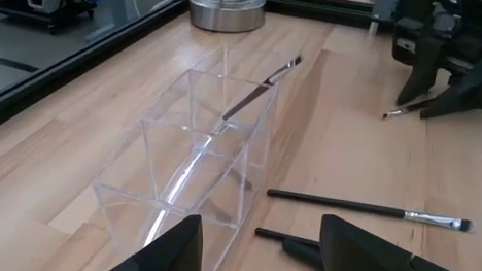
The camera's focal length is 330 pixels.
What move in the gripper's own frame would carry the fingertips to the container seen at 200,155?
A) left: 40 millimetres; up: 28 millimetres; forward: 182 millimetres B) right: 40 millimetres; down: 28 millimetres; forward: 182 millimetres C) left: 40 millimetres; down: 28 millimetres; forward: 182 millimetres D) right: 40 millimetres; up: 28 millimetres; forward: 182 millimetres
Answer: C
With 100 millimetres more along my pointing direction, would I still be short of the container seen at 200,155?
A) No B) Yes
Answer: B
